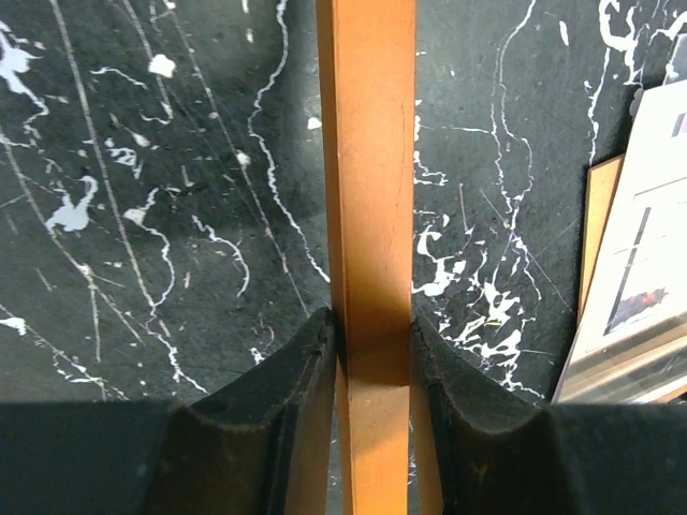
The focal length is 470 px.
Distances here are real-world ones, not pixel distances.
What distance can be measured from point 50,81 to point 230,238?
70mm

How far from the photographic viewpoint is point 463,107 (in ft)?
0.571

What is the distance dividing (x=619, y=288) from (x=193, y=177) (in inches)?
9.82

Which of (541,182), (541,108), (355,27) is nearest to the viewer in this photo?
(355,27)

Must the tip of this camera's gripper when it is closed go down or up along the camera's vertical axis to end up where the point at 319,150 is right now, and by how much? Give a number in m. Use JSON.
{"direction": "up", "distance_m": 0.057}

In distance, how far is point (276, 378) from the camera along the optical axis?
89mm

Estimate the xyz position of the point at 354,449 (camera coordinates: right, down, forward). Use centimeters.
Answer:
(0.4, 6.0, 14.6)

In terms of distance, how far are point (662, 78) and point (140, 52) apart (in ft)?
0.693

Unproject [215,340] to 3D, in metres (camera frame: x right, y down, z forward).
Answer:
(-0.053, 0.035, 0.199)

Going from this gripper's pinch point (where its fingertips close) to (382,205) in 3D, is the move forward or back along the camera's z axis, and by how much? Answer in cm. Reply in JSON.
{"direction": "back", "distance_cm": 3.1}

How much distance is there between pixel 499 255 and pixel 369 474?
0.126 metres

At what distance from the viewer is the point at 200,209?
164 mm

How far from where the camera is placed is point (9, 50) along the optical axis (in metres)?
0.125

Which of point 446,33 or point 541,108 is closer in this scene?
point 446,33

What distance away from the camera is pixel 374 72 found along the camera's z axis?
0.346 ft

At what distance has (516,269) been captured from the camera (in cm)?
23.7

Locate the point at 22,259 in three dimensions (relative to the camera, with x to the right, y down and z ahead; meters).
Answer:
(-0.102, 0.001, 0.155)

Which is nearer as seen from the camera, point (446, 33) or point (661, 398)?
point (446, 33)

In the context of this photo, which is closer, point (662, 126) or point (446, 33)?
point (446, 33)

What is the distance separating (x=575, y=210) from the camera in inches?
8.95

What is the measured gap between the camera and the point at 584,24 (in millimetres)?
170

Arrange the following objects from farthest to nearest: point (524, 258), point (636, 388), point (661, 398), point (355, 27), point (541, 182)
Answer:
point (661, 398), point (636, 388), point (524, 258), point (541, 182), point (355, 27)

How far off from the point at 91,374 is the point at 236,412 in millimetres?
146

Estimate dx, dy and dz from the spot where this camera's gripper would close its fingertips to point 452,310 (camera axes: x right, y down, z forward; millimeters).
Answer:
(47, 8, 89)

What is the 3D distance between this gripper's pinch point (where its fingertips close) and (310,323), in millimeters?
29

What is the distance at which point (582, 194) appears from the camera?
222 millimetres

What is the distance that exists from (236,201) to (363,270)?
0.214ft
